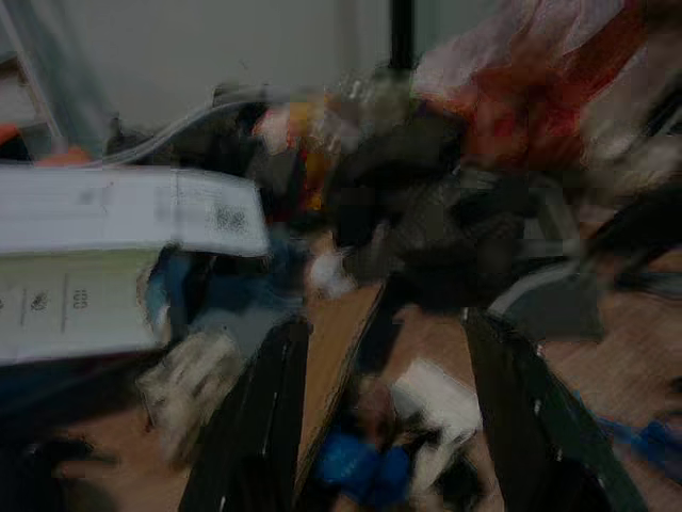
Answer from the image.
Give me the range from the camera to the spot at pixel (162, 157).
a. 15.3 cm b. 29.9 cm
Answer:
b.
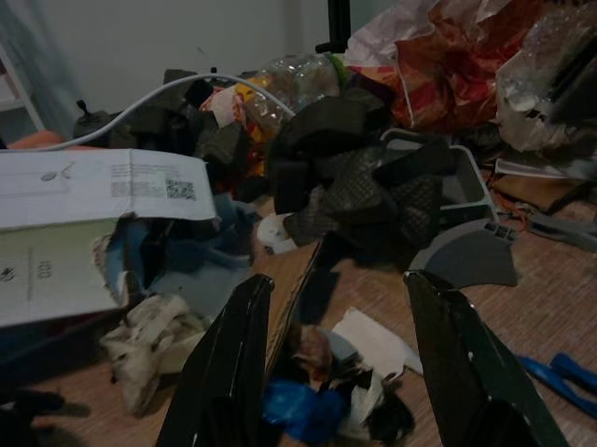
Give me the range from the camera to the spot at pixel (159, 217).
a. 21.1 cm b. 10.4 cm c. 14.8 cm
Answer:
a.
